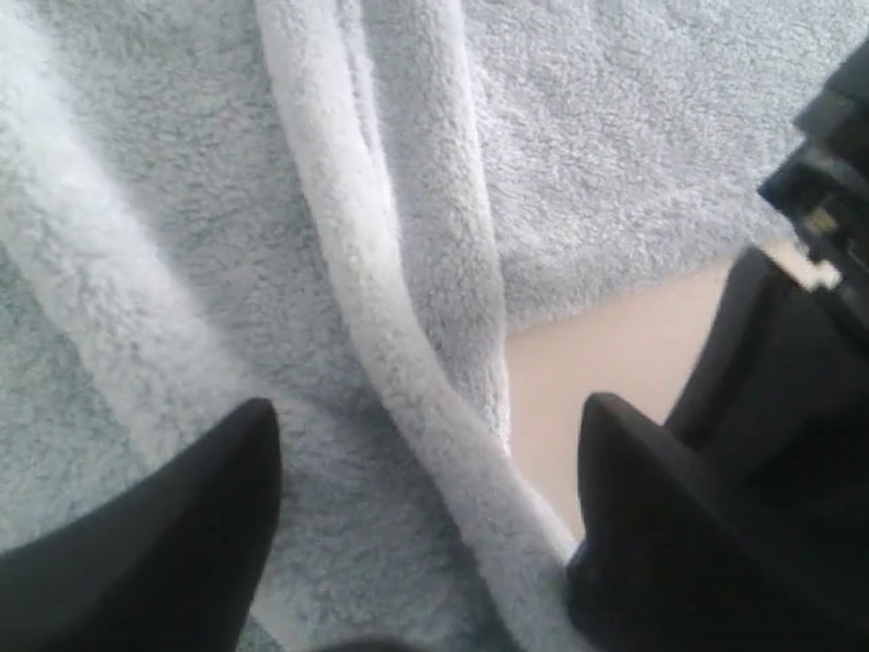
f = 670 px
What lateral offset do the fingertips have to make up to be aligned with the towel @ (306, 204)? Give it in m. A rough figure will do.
About 0.03 m to the left, I think.

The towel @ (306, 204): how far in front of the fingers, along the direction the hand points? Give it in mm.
The towel @ (306, 204): 54 mm.

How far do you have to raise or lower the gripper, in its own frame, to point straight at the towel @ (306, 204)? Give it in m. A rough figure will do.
It's 0.04 m up.

